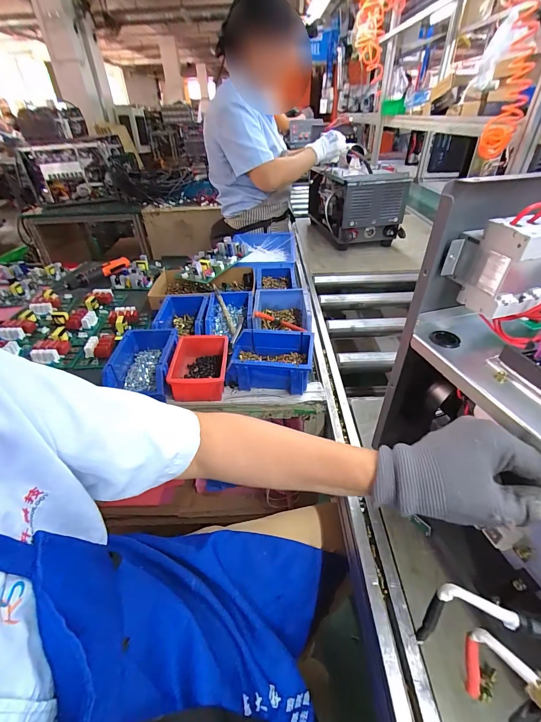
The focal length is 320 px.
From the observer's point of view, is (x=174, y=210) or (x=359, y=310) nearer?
(x=359, y=310)

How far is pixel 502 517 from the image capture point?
21.4 cm

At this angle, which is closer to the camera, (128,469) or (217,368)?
(128,469)

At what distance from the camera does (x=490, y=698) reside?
29.6cm

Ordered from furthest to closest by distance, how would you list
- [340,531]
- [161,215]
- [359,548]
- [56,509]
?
[161,215] > [340,531] > [359,548] > [56,509]

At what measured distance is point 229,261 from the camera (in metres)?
0.91

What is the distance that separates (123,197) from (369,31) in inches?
66.84

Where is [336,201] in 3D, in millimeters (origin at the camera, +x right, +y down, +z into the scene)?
(263, -635, 1277)

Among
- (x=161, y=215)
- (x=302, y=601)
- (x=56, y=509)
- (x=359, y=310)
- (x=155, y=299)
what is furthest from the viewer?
(x=161, y=215)

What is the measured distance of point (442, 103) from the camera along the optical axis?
4.593 feet

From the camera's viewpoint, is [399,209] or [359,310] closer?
[359,310]

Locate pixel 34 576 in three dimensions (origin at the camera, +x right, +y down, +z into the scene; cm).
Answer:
(-15.5, 14.1, 21.1)

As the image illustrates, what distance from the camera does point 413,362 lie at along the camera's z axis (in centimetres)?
40.7

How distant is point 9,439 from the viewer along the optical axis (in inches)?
7.95

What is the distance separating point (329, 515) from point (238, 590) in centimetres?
19.4

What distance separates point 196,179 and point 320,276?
4.798 feet

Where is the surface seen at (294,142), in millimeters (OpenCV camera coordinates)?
(176, -1587, 2335)

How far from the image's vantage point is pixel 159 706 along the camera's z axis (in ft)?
1.05

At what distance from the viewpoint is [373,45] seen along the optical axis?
6.047 feet

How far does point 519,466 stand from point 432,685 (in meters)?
0.25

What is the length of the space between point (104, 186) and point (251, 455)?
2.27 m

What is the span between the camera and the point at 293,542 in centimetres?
50.4

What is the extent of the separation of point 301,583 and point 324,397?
0.946 ft
